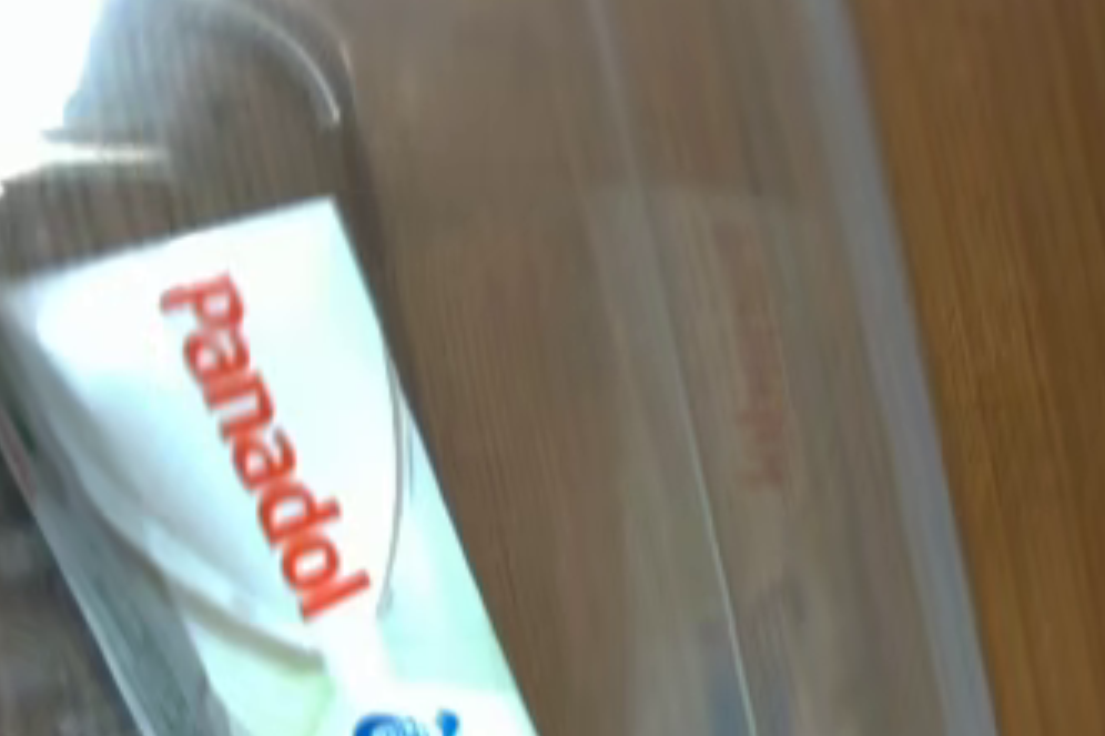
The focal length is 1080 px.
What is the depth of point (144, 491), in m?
0.14
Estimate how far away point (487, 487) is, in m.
0.20
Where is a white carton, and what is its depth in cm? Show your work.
Pixel: (188, 381)
Edges: (132, 709), (470, 577)
Apparent size = √((470 − 132)² + (709 − 577)²) = 363 px
Real size ≈ 5.3 cm
Depth = focal length × real size ÷ apparent size = 1080 × 5.3 ÷ 363 = 15.8 cm
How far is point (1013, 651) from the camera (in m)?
0.29
